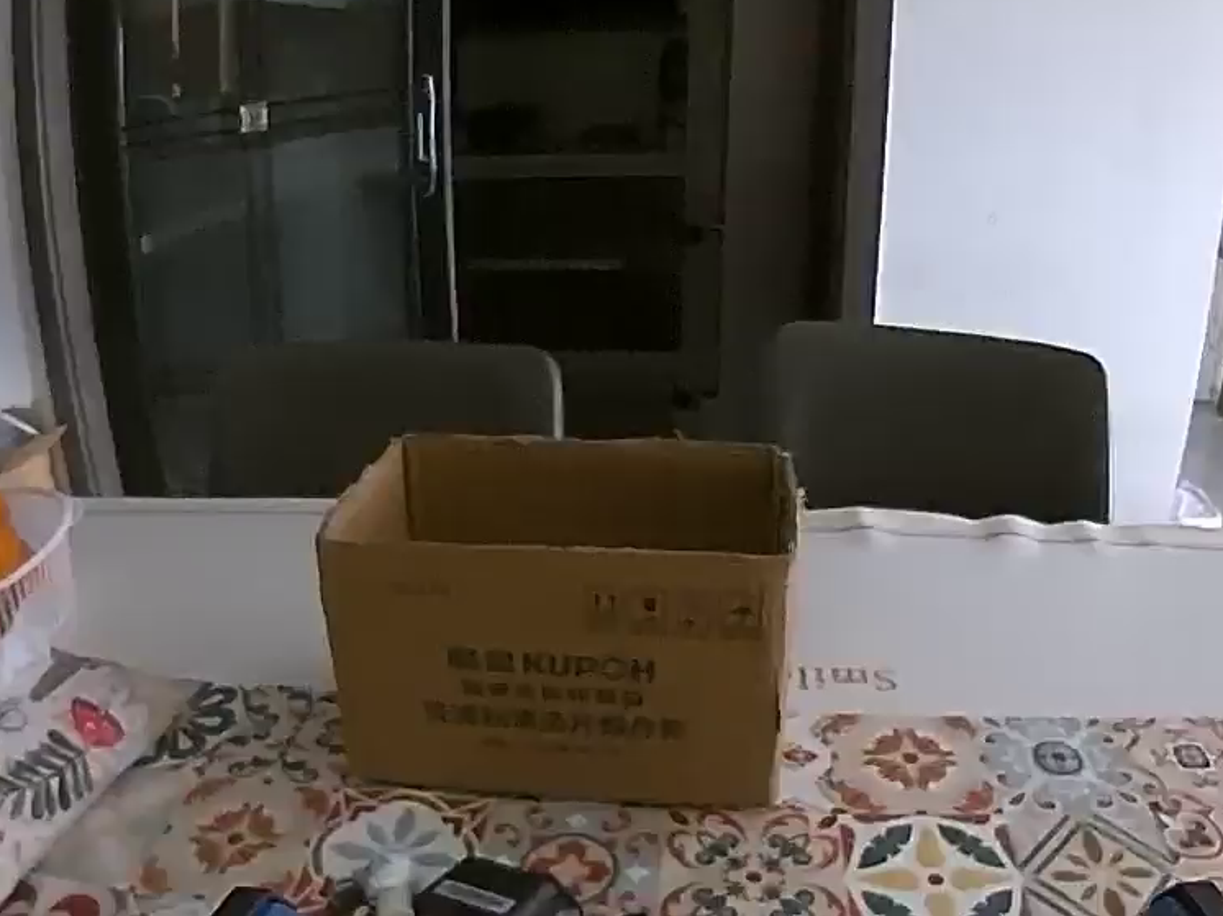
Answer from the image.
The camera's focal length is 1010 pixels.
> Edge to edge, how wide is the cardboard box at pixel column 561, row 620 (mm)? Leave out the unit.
228
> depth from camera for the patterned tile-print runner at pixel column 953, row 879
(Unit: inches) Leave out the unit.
19.3
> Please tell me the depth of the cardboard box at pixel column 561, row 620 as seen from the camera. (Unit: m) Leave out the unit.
0.472
